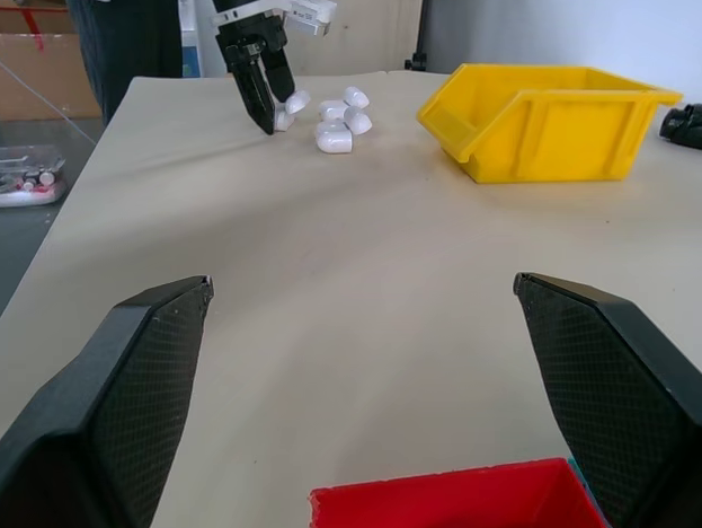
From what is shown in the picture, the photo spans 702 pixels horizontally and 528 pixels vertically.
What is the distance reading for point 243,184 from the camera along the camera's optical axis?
36.5 centimetres

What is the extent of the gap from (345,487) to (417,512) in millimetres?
25

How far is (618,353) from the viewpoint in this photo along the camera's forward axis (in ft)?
0.224

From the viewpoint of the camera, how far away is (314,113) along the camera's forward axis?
542 millimetres

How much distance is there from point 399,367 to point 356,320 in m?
0.037

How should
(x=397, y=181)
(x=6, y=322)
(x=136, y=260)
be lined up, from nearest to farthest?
(x=6, y=322) < (x=136, y=260) < (x=397, y=181)

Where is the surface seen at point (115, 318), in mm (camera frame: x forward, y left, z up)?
(72, 38, -9)

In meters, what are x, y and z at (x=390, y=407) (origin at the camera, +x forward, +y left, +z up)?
(0.182, -0.016, -0.059)

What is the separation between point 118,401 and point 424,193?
1.074ft

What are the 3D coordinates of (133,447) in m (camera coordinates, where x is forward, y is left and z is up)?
(0.063, 0.031, -0.026)

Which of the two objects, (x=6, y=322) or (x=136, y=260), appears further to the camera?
(x=136, y=260)

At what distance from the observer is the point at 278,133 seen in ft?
1.571

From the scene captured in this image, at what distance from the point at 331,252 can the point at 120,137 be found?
30.0cm

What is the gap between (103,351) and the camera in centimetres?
6.4

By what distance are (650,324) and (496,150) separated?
1.062 ft

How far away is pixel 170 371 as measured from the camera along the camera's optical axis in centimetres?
7.7

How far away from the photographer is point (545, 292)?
0.092 meters

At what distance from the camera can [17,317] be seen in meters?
0.219

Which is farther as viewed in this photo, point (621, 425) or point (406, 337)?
point (406, 337)

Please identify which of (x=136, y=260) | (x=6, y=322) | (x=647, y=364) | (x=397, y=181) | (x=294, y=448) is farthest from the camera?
(x=397, y=181)

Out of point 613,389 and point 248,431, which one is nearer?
point 613,389

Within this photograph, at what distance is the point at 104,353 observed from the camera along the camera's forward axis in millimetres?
64

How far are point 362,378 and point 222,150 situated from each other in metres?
0.312
